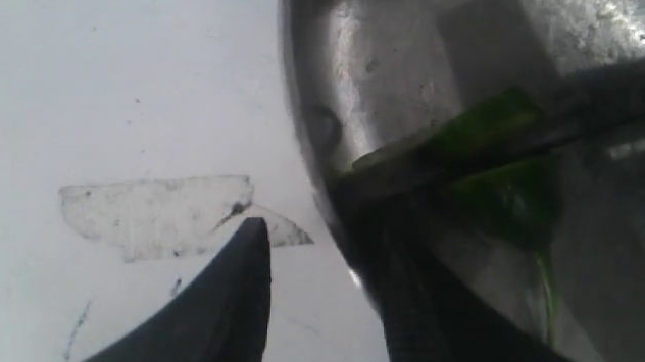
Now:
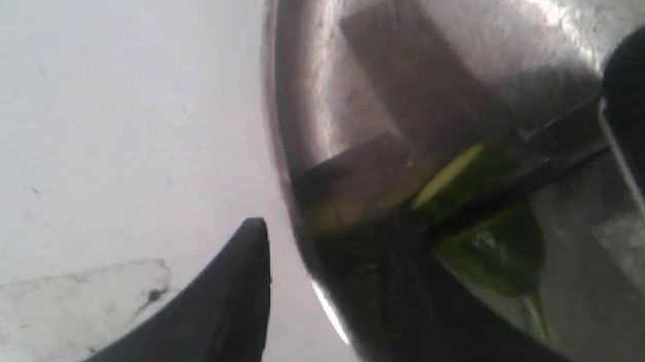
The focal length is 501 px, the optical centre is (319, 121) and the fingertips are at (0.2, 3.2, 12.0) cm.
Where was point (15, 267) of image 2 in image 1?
[112, 170]
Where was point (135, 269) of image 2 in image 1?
[221, 182]
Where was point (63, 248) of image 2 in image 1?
[157, 156]
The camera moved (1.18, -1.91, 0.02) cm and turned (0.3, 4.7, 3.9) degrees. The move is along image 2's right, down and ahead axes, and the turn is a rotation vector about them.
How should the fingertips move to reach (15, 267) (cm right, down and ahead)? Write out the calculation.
Same point in image 1: (112, 170)
Lens distortion: small
With the camera's turn undone = (112, 170) rotated by (-0.3, -4.7, -3.9) degrees = (66, 191)
Disparity in y = 191 − 267 = -76 px
Pixels from centre = 191 − 121 = 70 px
Depth = (focal length × move down − pixels from centre × move ahead) / disparity = (501 × (-1.91) − 70 × 0.02) / (-76) = (-956.91 − 1.4) / (-76) = -958.31 / (-76) = 12.6 cm
Right of the camera ≈ -7.5 cm
Down from the camera ≈ 3.6 cm
Offset = (right, down, depth) − fingertips = (-7.5, 3.6, 12.6) − (0.2, 3.2, 12.0) = (-7.7, 0.4, 0.6) cm
Between the fingers? no
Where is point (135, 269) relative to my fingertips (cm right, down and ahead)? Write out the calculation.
Same point in image 1: (221, 182)
Lens distortion: small
With the camera's turn undone = (221, 182) rotated by (-0.3, -4.7, -3.9) degrees = (182, 194)
Disparity in y = 194 − 269 = -75 px
Pixels from centre = 194 − 121 = 73 px
Depth = (focal length × move down − pixels from centre × move ahead) / disparity = (501 × (-1.91) − 73 × 0.02) / (-75) = (-956.91 − 1.46) / (-75) = -958.37 / (-75) = 12.8 cm
Right of the camera = (x − centre x) × depth / focal length = (135 − 319) × 12.8 / 501 = -4.7 cm
Down from the camera = (y − centre y) × depth / focal length = (269 − 121) × 12.8 / 501 = 3.8 cm
Offset = (right, down, depth) − fingertips = (-4.7, 3.8, 12.8) − (0.2, 3.2, 12.0) = (-4.9, 0.6, 0.8) cm
Between the fingers? maybe
